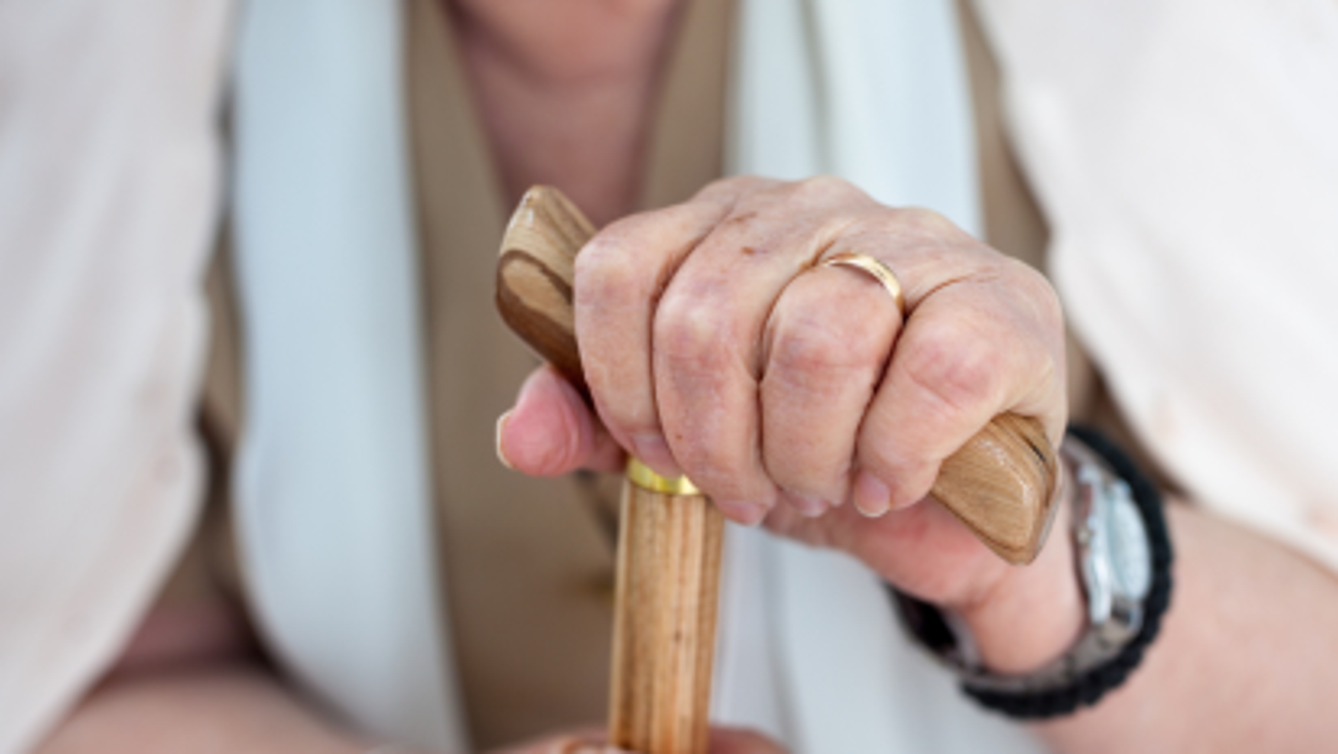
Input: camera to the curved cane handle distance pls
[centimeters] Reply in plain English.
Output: The distance from the camera to the curved cane handle is 32.5 cm.
